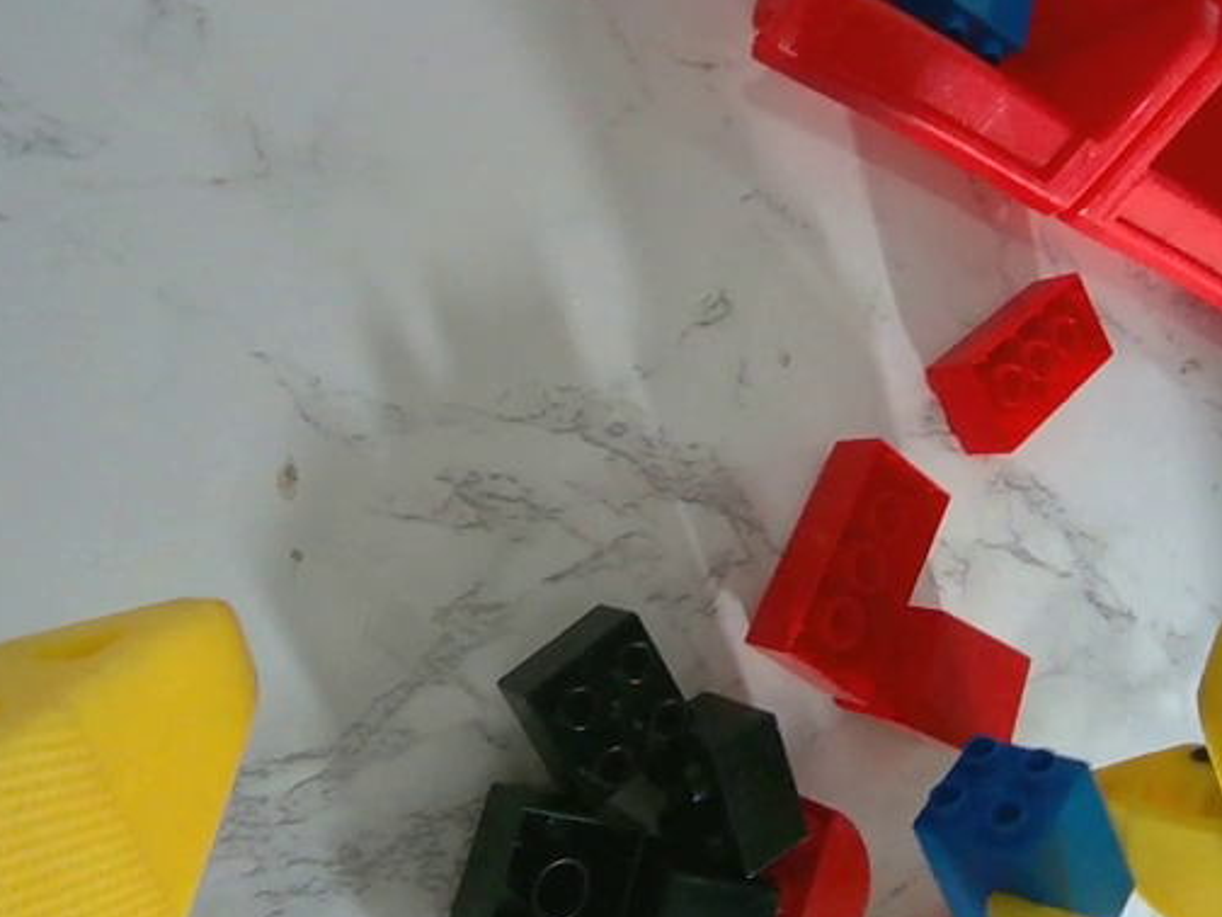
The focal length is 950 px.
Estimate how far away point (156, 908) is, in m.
0.08
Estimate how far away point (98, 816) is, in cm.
7.2
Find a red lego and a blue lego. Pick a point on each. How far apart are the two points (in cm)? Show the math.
Red lego: at (1019, 365), depth ≈ 29.8 cm
Blue lego: at (1019, 823), depth ≈ 20.5 cm
Difference in the image plane ≈ 10.4 cm
Depth difference = 29.8 - 20.5 = 9.3 cm
Total distance = sqrt(difference in the image plane^2 + depth difference^2) = sqrt(10.4^2 + 9.3^2) = 14.0 cm
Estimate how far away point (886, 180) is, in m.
0.30
